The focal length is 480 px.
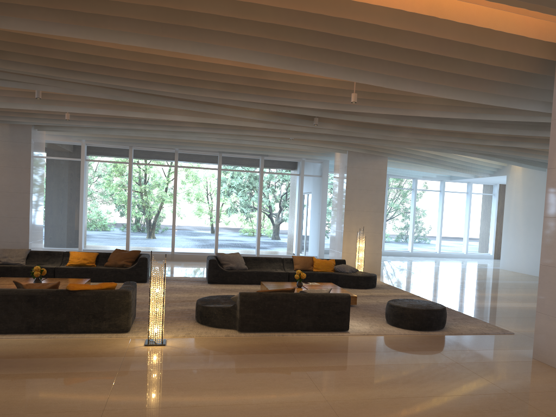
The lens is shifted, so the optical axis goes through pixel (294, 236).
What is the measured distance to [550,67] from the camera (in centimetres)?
637

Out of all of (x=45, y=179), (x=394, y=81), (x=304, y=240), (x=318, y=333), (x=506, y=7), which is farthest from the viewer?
(x=304, y=240)

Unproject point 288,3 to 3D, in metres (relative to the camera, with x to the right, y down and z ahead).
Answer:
(-0.07, -2.36, 4.88)

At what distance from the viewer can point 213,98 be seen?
7962 mm

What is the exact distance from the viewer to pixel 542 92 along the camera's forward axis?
7045 mm

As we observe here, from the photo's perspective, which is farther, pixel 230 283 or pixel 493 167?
pixel 493 167

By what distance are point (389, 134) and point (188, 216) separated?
7.81 metres

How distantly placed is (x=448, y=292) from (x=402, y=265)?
5.69 metres

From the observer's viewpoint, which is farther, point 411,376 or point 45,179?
point 45,179

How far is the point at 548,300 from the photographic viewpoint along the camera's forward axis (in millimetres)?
6152

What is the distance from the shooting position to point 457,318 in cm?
857

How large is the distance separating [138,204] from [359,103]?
31.3ft

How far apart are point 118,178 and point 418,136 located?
942cm

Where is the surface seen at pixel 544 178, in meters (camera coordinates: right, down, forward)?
(8.34, -1.93, 16.05)

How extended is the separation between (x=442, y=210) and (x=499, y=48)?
16.5 m

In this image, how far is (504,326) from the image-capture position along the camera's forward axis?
325 inches

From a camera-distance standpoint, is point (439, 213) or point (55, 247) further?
point (439, 213)

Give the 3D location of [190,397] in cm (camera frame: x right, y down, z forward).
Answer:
(-97, 151, 450)

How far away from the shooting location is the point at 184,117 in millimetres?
9850

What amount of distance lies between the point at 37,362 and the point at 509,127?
879 cm

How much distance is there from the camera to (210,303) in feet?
24.0

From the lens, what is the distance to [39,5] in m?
4.74

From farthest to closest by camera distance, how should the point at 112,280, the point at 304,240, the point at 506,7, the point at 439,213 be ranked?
the point at 439,213, the point at 304,240, the point at 112,280, the point at 506,7
